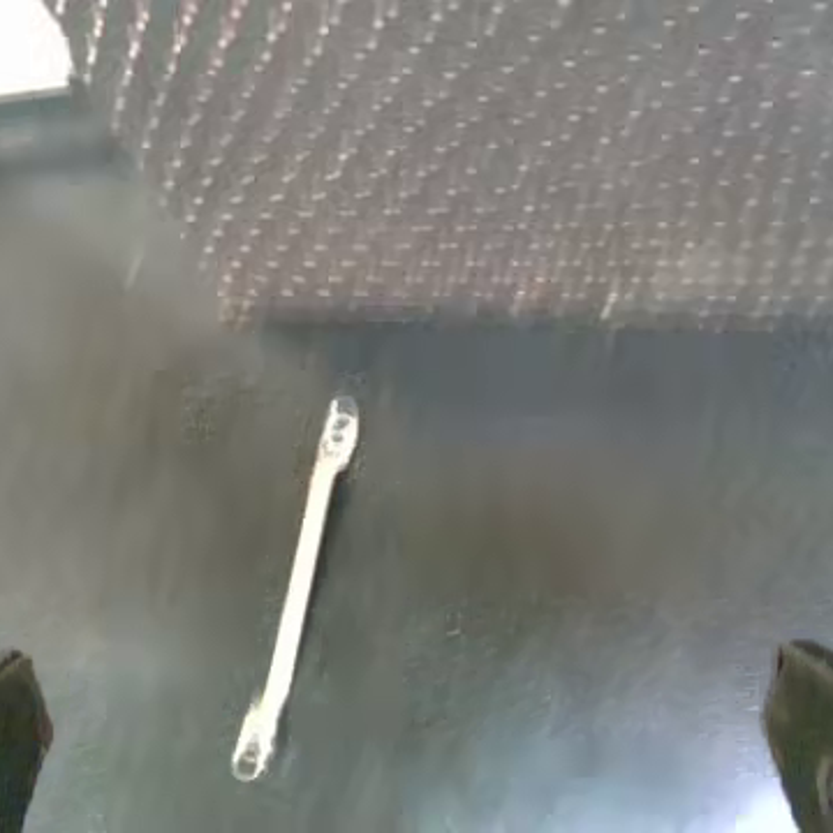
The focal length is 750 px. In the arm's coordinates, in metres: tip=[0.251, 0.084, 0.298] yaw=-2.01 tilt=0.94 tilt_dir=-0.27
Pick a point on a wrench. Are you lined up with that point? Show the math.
Wrench: pixel (343, 419)
Where the gripper would land, going straight down: (559, 762)
Gap right in the picture ~ -0.119 m
Gap up in the picture ~ 0.188 m
Picture right, in the arm's axes = (cos(yaw), sin(yaw)) = (cos(-2.01), sin(-2.01)) = (-0.425, -0.905)
Picture up, in the arm's axes = (-sin(yaw), cos(yaw)) = (0.905, -0.425)
Move = gap right * picture right + gap up * picture up = -0.119 * (-0.425, -0.905) + 0.188 * (0.905, -0.425) = (0.221, 0.028) m
Goal = tip + move = (0.251, 0.084) + (0.221, 0.028) = (0.472, 0.112) m
Distance to move = sqrt(0.221**2 + 0.028**2) = 0.223 m
Lined up (within 0.02 m)? 0.223 >= 0.02, so no
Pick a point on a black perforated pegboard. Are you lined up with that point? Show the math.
Black perforated pegboard: pixel (616, 160)
Where the gripper would land, going straight down: (559, 762)
Gap right in the picture ~ 0.048 m
Gap up in the picture ~ 0.246 m
Picture right, in the arm's axes = (cos(yaw), sin(yaw)) = (cos(-2.01), sin(-2.01)) = (-0.425, -0.905)
Picture up, in the arm's axes = (-sin(yaw), cos(yaw)) = (0.905, -0.425)
Move = gap right * picture right + gap up * picture up = 0.048 * (-0.425, -0.905) + 0.246 * (0.905, -0.425) = (0.202, -0.148) m
Goal = tip + move = (0.251, 0.084) + (0.202, -0.148) = (0.453, -0.064) m
Distance to move = sqrt(0.202**2 + (-0.148)**2) = 0.250 m
Lined up (within 0.02 m)? 0.250 >= 0.02, so no
